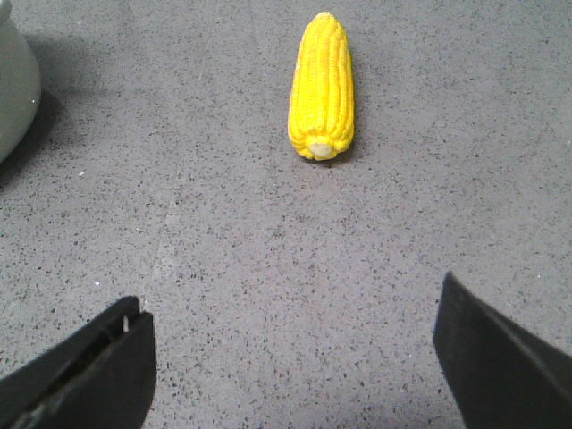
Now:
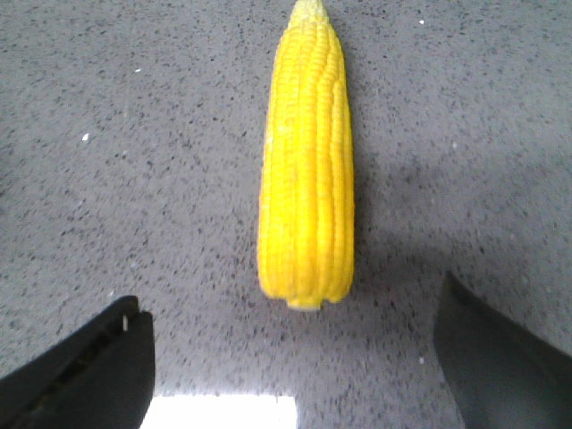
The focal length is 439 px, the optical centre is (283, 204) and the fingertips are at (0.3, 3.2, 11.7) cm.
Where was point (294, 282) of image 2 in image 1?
[314, 118]
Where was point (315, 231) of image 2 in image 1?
[327, 95]
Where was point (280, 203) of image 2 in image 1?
[304, 87]
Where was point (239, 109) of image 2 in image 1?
[276, 75]
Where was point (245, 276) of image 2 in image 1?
[276, 155]
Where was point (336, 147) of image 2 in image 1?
[342, 64]
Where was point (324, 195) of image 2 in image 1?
[334, 80]
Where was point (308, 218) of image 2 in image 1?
[323, 89]
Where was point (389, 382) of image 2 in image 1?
[380, 210]
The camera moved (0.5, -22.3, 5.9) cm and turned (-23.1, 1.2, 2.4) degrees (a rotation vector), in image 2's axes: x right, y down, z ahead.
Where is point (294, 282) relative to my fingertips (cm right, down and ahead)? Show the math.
In image 1: (314, 118)
Lens distortion: small
With the camera's turn undone = (314, 118) rotated by (23.1, -1.2, -2.4) degrees = (301, -95)
Disparity in y = -95 − 282 = -377 px
Pixels from centre = -95 − 204 = -299 px
Depth = (focal length × move down − pixels from centre × move ahead) / disparity = (439 × (-22.3) − (-299) × 5.9) / (-377) = (-9789.7 − (-1764.1)) / (-377) = -8025.6 / (-377) = 21.3 cm
Right of the camera = (x − centre x) × depth / focal length = (294 − 283) × 21.3 / 439 = 0.5 cm
Down from the camera = (y − centre y) × depth / focal length = (282 − 204) × 21.3 / 439 = 3.8 cm
From the fingertips = (right, down, depth) − fingertips = (0.5, 3.8, 21.3) − (0.3, 3.2, 11.7) = (0.2, 0.6, 9.6) cm
Between the fingers? no
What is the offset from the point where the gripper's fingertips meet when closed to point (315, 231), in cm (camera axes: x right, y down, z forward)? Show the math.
In image 1: (327, 95)
Lens distortion: small
With the camera's turn undone = (327, 95) rotated by (23.1, -1.2, -2.4) degrees = (316, -129)
Disparity in y = -129 − 231 = -360 px
Pixels from centre = -129 − 204 = -333 px
Depth = (focal length × move down − pixels from centre × move ahead) / disparity = (439 × (-22.3) − (-333) × 5.9) / (-360) = (-9789.7 − (-1964.7)) / (-360) = -7825 / (-360) = 21.7 cm
Right of the camera = (x − centre x) × depth / focal length = (315 − 283) × 21.7 / 439 = 1.6 cm
Down from the camera = (y − centre y) × depth / focal length = (231 − 204) × 21.7 / 439 = 1.3 cm
From the fingertips = (right, down, depth) − fingertips = (1.6, 1.3, 21.7) − (0.3, 3.2, 11.7) = (1.3, -1.9, 10.0) cm
Between the fingers? no
